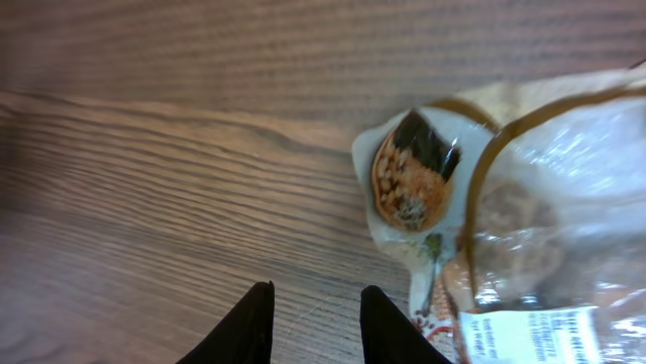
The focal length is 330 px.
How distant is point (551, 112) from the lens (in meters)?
0.130

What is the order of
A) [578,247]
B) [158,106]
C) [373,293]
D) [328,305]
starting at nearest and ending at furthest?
[373,293], [578,247], [328,305], [158,106]

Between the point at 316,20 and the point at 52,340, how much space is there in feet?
0.858

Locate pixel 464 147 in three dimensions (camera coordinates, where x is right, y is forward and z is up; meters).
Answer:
(0.062, 0.140, 0.014)

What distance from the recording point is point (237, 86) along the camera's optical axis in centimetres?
16.8

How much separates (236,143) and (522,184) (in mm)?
134

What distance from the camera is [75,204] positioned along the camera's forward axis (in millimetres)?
205

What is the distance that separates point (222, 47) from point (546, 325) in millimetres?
197

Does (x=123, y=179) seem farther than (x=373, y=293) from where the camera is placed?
Yes

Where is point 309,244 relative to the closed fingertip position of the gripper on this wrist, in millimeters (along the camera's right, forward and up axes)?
(-5, 68, 3)

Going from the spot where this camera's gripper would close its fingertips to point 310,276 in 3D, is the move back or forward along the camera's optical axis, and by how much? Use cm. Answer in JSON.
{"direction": "forward", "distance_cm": 6.8}

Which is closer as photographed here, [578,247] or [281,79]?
[578,247]

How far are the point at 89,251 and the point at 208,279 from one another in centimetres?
8.7

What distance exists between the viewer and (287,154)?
163mm

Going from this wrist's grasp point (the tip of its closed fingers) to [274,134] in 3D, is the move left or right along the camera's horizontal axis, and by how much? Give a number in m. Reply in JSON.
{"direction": "left", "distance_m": 0.023}

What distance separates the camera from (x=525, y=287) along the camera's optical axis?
13.6cm

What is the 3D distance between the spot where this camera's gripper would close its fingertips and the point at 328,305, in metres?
0.072

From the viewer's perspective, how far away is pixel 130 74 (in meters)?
0.187

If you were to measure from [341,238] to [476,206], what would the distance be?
0.062 meters

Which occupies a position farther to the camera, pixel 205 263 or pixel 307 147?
pixel 205 263

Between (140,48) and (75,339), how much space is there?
0.189 m

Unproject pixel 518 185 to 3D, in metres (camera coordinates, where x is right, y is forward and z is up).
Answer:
(0.082, 0.135, -0.002)

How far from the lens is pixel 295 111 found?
0.160 m

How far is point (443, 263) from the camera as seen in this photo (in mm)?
145

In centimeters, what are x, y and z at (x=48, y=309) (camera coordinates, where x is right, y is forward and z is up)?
(-18.1, 21.6, -8.6)

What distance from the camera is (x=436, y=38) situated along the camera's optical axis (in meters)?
0.140

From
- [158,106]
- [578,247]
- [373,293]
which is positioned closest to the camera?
[373,293]
